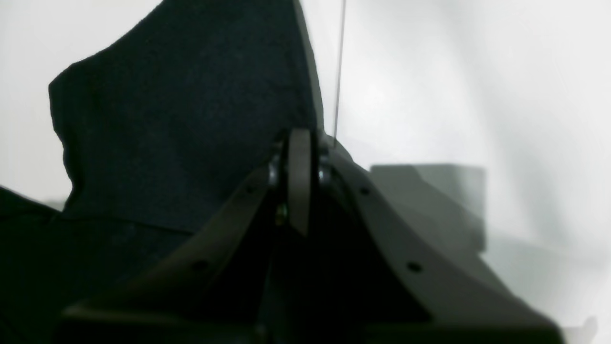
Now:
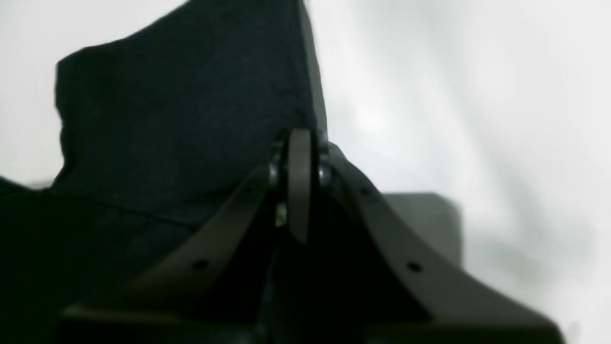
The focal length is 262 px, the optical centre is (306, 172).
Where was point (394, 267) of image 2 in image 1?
on the gripper
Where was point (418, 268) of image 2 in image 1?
on the gripper
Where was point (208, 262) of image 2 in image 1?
on the gripper
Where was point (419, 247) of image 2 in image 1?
on the gripper
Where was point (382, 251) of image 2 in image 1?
on the gripper
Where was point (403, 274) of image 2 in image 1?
on the gripper
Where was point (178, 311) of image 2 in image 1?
on the gripper
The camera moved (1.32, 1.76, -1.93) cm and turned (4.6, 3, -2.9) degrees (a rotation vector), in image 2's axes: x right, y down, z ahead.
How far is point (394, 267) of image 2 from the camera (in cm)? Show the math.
Same point in image 1: it moves with the camera, so can't triangulate
Depth ~ 5.7 cm
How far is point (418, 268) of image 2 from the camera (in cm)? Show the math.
Same point in image 1: it moves with the camera, so can't triangulate
Depth ~ 5.8 cm
